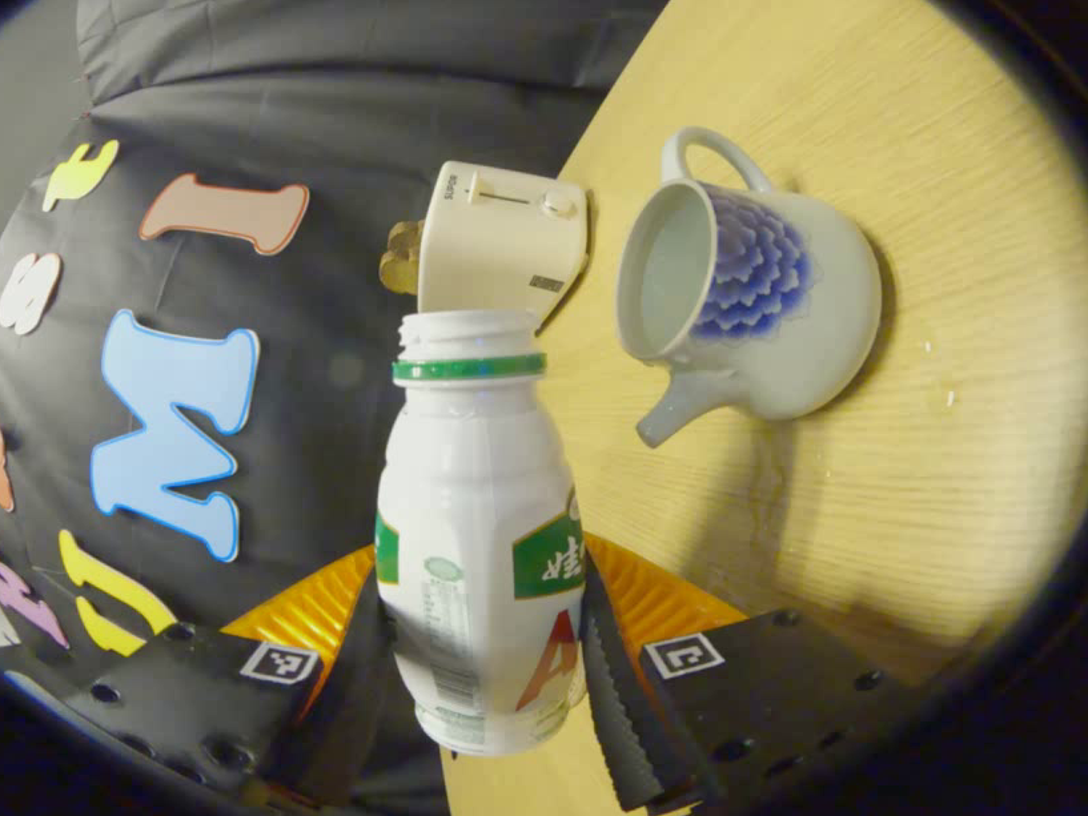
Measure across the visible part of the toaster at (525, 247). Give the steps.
True size ≈ 16.4 cm
Opposite edges: (419, 235), (587, 254)
Size in the image = √((587 - 419)² + (254 - 235)²) = 169 px
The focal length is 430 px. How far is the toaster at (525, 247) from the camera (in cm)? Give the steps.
Depth = focal length × true size / size in the image = 430 × 16.4 / 169 = 41.7 cm
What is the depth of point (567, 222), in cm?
40.3
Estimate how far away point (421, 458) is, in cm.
9.7
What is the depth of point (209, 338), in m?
0.55
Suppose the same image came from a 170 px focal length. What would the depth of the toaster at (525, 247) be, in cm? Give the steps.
Depth = focal length × true size / size in the image = 170 × 16.4 / 169 = 16.5 cm
